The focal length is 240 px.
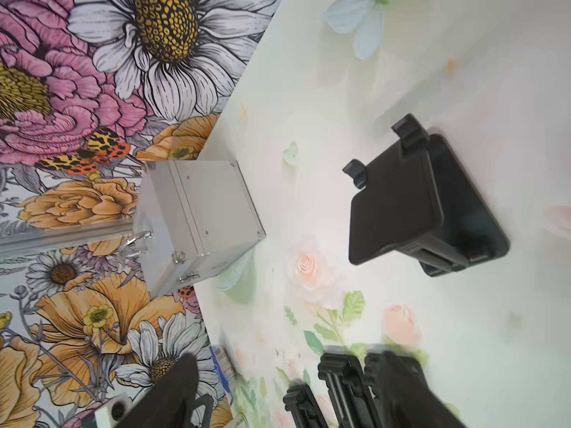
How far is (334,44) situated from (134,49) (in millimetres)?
266

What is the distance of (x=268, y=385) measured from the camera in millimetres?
537

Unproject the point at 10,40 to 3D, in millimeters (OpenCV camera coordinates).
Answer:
(-306, -181, 277)

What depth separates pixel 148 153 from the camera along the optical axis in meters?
0.52

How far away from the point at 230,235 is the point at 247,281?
16.6cm

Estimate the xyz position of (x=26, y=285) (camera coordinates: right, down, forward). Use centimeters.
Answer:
(-65.6, 16.9, 60.3)

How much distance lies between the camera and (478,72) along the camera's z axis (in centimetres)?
20.3

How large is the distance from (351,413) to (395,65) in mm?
413

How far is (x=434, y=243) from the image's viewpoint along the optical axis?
168 mm

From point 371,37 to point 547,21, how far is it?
13.7 centimetres

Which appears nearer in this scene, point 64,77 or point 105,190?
point 64,77

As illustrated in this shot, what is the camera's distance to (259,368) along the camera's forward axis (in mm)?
553

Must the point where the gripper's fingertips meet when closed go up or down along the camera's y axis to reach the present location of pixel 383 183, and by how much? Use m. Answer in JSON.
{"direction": "up", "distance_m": 0.076}

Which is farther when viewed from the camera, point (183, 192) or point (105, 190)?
point (105, 190)

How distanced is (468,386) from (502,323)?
3.06 inches

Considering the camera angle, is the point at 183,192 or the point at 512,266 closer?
the point at 512,266

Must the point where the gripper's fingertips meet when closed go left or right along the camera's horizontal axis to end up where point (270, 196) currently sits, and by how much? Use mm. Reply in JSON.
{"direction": "left", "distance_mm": 27}

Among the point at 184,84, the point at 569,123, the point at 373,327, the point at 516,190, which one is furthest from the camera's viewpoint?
the point at 184,84

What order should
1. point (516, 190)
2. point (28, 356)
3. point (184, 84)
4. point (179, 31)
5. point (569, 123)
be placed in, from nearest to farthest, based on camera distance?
point (569, 123)
point (516, 190)
point (179, 31)
point (184, 84)
point (28, 356)

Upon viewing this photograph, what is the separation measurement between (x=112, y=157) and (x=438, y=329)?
1.991ft

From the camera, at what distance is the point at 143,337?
0.69m

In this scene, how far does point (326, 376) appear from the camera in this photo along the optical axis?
35.6 cm

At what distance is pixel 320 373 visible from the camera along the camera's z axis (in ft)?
1.19

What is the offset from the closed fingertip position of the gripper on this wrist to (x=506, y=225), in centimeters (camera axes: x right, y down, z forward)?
(18.6, -4.5, 10.8)

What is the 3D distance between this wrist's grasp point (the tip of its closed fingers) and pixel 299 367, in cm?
40.7

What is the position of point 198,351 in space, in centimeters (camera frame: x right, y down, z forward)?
(-27.8, 41.1, 75.5)

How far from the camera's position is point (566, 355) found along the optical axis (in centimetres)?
18.4
